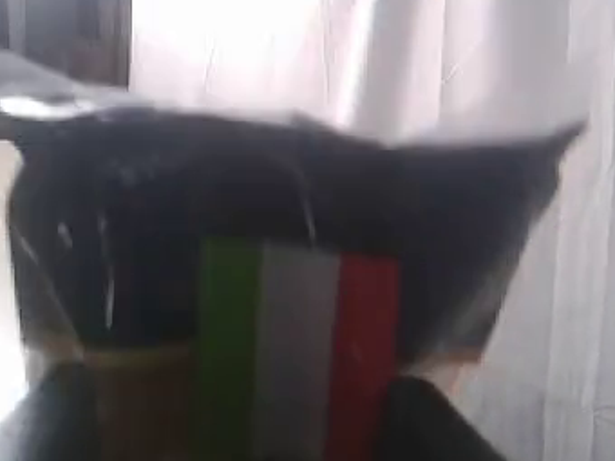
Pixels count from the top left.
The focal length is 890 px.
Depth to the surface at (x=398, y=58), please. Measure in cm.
About 102.9 centimeters.
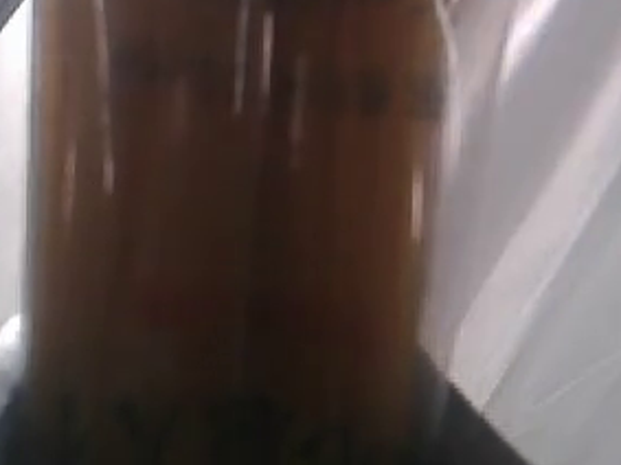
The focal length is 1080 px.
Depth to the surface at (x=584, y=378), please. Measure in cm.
About 80.7 centimeters.
